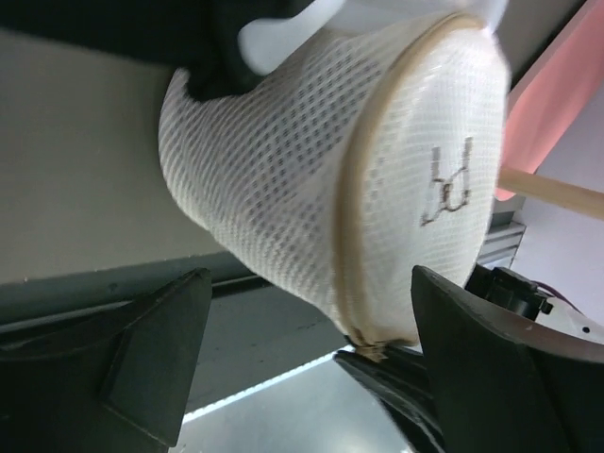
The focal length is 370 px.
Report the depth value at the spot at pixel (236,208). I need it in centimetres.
16.9 centimetres
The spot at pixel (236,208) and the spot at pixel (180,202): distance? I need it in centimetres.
7.1 centimetres
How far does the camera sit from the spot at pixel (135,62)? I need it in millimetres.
204 millimetres
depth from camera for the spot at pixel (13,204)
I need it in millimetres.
193 millimetres
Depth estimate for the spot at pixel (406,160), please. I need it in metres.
0.147 metres
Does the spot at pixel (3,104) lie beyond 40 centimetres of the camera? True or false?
False
